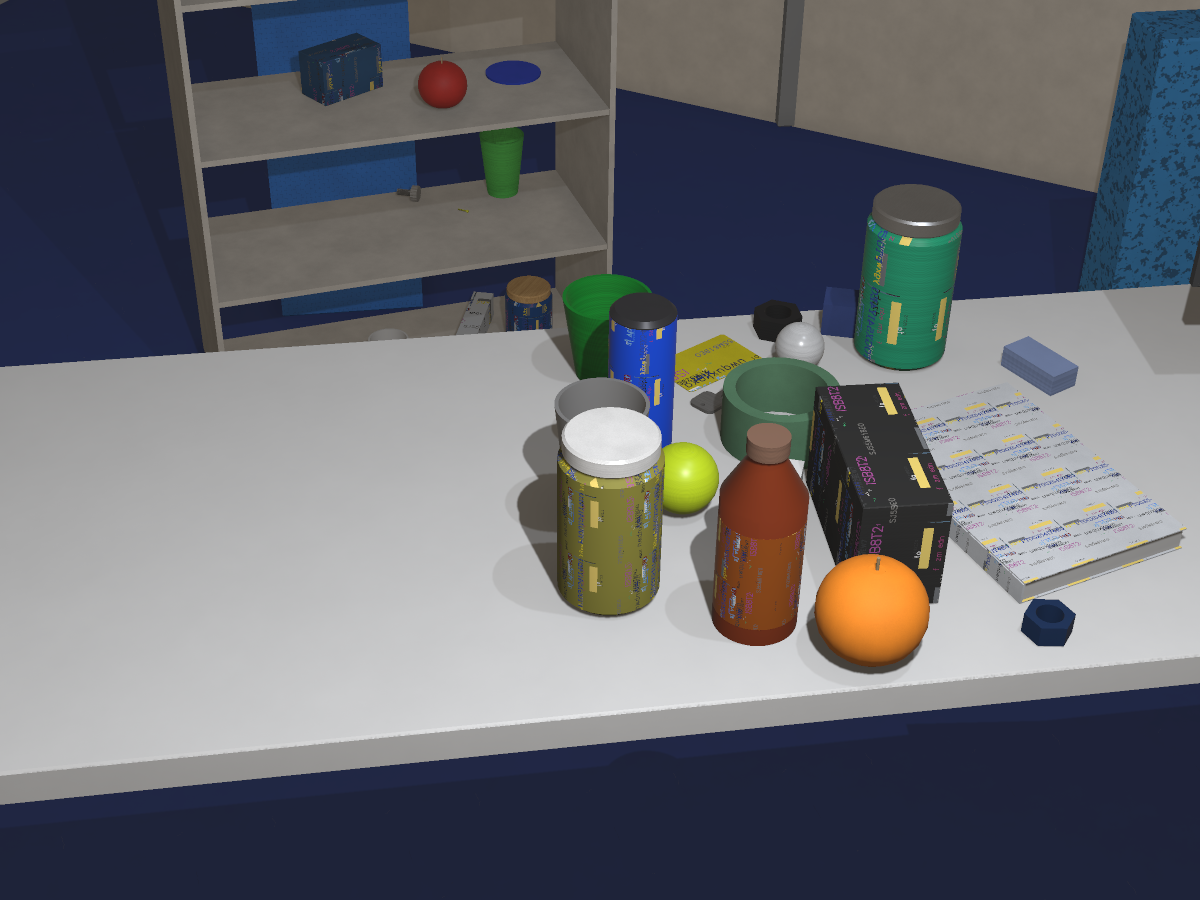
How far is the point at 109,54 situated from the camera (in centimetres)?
436.9

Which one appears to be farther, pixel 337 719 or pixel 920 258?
pixel 920 258

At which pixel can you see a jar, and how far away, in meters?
[609,510], 1.240 meters

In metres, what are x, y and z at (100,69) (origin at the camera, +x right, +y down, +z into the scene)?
(-1.192, -0.908, 4.296)

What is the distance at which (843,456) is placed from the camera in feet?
4.29

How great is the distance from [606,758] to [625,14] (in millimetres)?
2205

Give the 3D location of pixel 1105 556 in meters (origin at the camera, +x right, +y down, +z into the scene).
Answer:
(0.375, 0.079, 1.336)

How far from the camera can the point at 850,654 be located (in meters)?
1.23

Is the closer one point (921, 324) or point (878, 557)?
point (878, 557)

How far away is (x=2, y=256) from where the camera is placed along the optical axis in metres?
3.56

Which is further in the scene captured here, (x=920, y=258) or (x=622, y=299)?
(x=920, y=258)

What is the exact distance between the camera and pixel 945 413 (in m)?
1.49

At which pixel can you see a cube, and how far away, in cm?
(840, 312), 160.6 cm

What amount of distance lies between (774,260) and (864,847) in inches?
60.68

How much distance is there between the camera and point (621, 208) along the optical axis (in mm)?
3756

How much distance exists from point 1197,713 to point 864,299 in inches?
49.76

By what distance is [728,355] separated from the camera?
5.217 ft

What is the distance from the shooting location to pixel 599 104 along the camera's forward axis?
9.720 ft

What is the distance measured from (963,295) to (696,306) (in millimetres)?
522
